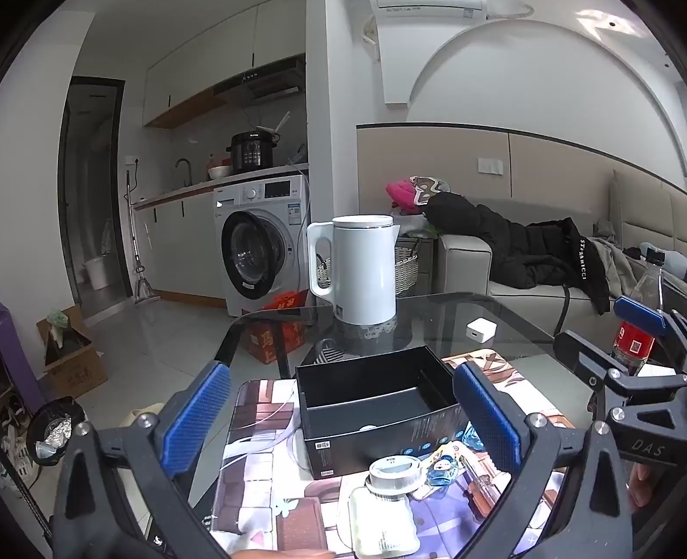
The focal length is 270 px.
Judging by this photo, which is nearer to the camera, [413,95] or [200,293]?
[413,95]

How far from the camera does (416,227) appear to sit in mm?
1348

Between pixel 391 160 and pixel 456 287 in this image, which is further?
pixel 391 160

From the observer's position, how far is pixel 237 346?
501 mm

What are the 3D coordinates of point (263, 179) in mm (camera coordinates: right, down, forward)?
(-420, -526, 1297)

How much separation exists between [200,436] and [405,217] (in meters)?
1.411

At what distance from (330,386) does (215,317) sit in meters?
1.559

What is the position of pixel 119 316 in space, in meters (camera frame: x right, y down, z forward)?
(-1.826, 0.293, 1.590)

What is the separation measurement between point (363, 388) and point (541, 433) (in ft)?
0.966

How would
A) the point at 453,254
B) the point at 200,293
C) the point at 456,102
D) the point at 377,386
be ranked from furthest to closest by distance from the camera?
the point at 200,293
the point at 456,102
the point at 453,254
the point at 377,386

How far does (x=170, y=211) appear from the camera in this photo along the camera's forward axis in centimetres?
167.8

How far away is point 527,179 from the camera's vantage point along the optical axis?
1.356 meters

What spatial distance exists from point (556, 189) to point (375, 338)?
173.0cm

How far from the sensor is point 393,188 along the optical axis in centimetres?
138.8

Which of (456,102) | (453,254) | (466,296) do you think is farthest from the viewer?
(456,102)

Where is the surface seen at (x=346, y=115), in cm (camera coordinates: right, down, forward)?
(1.9, -97.0, 137.4)

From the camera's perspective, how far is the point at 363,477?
219 mm

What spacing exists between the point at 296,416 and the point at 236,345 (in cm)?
25.5

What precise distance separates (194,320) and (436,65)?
7.962ft

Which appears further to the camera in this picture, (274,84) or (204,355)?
(274,84)

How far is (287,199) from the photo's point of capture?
127.8 centimetres

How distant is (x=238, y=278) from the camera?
1.438m

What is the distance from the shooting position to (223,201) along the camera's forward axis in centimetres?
138.7
